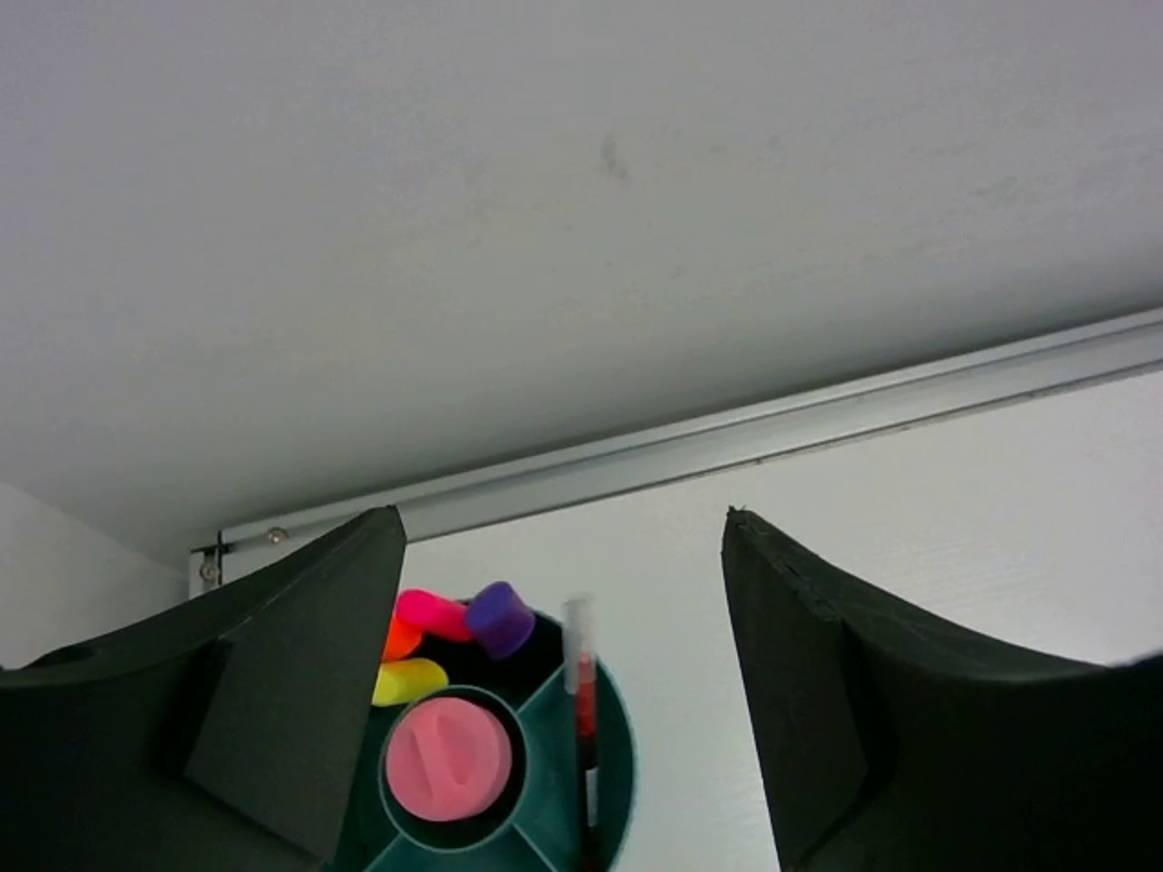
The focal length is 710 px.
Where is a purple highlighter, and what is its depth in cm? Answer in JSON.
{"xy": [498, 618], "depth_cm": 30.1}
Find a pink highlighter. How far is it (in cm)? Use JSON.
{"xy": [429, 613], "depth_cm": 30.5}
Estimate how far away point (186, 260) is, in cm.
31.4
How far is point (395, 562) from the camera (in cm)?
14.8
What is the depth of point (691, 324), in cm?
44.5
